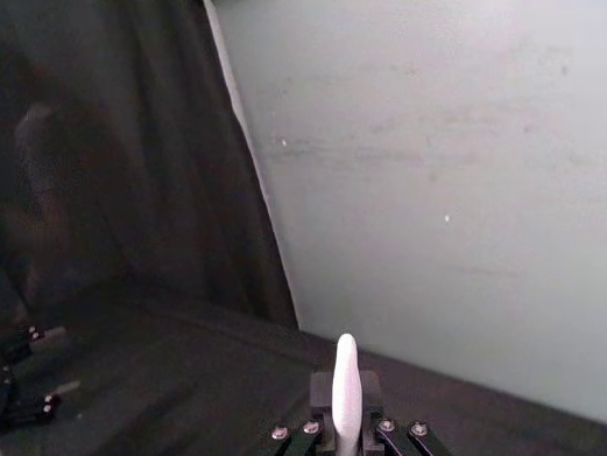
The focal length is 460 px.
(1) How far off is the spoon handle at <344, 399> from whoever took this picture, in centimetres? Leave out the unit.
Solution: 13.7
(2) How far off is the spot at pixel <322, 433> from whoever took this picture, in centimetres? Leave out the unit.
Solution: 12.9
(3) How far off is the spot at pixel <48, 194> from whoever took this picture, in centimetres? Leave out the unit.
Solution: 79.2
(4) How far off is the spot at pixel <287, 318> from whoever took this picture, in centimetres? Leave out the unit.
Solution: 108.5
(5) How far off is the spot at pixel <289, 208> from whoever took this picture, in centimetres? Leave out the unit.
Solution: 96.3
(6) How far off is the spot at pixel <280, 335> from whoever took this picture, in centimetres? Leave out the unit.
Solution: 59.1
